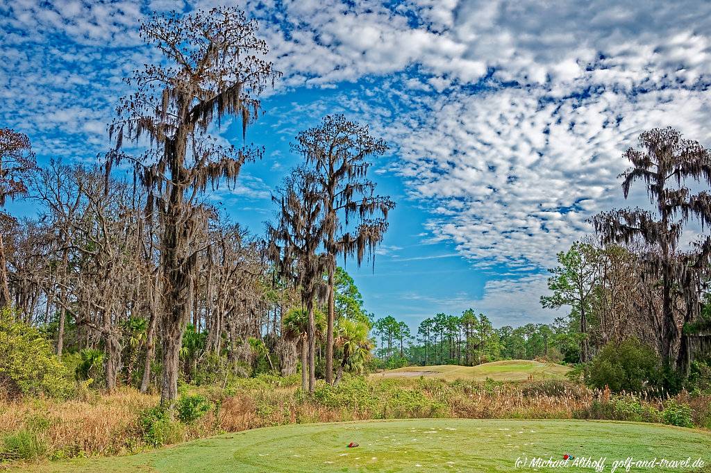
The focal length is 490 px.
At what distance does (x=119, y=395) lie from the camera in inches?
713

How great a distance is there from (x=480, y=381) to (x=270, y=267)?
1569 cm

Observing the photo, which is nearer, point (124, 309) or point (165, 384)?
point (165, 384)

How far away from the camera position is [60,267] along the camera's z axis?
2392cm

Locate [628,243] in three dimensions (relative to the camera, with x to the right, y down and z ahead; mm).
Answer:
(11411, 291, 20594)

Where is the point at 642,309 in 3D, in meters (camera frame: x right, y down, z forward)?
(15.96, 4.05, 27.34)

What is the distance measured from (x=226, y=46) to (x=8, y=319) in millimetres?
10599

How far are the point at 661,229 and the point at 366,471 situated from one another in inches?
687

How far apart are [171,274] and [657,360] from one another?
16.8 m

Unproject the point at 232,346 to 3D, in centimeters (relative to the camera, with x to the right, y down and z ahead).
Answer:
(-716, 645, 2873)

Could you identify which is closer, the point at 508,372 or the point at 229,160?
the point at 229,160

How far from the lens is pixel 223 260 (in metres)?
25.5

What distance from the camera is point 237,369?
2720 cm

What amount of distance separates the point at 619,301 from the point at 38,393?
29250 mm

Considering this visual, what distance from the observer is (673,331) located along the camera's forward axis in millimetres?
19438

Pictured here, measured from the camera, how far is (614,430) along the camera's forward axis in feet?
32.4

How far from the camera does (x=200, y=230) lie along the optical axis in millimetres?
13031

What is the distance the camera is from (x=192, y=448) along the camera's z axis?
29.1ft

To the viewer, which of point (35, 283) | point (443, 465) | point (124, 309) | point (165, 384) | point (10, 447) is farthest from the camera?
point (124, 309)

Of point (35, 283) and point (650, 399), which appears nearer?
point (650, 399)

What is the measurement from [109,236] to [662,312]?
28159 millimetres

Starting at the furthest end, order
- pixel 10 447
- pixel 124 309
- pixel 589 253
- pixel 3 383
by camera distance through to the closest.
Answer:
pixel 589 253 > pixel 124 309 > pixel 3 383 > pixel 10 447

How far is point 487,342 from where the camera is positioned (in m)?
66.6
